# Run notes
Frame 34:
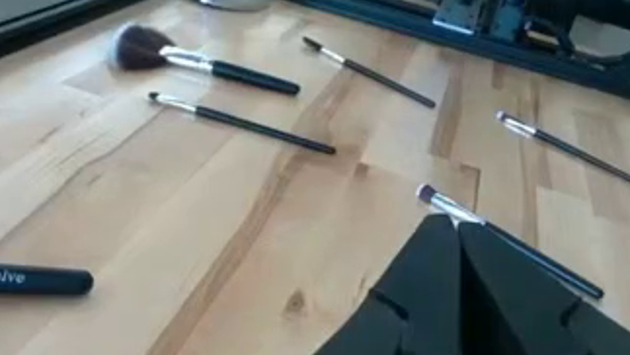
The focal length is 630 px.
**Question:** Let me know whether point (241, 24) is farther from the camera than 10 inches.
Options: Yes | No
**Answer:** Yes

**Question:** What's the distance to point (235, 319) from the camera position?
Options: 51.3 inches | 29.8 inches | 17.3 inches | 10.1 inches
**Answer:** 10.1 inches

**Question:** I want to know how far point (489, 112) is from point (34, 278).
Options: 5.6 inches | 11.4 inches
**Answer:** 11.4 inches

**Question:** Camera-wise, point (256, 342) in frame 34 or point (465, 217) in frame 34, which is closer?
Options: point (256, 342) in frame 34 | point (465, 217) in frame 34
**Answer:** point (256, 342) in frame 34

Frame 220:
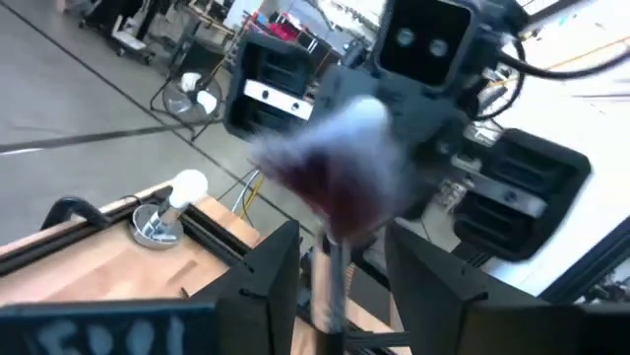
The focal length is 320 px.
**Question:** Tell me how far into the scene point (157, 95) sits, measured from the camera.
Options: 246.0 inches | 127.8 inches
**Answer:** 127.8 inches

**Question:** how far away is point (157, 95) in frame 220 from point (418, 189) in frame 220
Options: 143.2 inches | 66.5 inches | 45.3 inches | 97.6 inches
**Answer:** 143.2 inches

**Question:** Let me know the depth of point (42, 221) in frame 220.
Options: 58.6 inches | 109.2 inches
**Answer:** 58.6 inches

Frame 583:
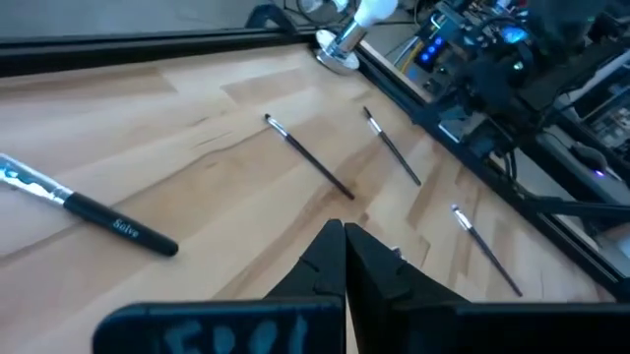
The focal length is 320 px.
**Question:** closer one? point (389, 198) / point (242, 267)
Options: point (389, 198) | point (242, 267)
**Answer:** point (242, 267)

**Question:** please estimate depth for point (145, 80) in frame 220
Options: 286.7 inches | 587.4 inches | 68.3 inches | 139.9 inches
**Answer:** 139.9 inches

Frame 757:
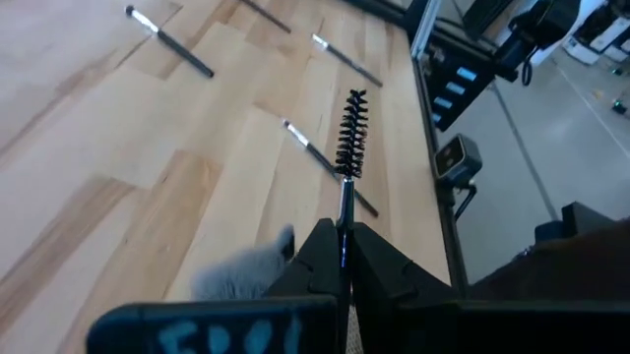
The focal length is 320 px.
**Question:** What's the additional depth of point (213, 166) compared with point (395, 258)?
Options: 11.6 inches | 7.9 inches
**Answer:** 7.9 inches

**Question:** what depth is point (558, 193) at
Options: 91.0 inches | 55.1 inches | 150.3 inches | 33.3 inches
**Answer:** 91.0 inches

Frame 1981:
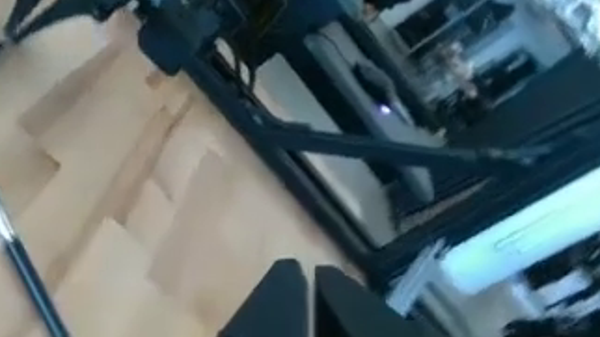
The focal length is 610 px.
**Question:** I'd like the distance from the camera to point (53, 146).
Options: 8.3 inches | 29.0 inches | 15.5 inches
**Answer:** 15.5 inches

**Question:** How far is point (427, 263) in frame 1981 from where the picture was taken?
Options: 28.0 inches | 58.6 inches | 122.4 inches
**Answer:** 28.0 inches

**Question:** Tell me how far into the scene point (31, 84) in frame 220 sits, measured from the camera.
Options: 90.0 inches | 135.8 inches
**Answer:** 90.0 inches

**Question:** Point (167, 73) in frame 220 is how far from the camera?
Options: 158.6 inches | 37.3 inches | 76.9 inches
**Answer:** 158.6 inches

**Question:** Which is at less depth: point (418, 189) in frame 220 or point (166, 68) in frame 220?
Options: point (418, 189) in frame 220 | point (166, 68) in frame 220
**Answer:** point (418, 189) in frame 220

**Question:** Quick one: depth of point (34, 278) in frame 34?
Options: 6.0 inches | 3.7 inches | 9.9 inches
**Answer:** 9.9 inches

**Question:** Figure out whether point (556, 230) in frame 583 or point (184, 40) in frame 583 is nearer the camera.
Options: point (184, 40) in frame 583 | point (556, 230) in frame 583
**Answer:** point (184, 40) in frame 583

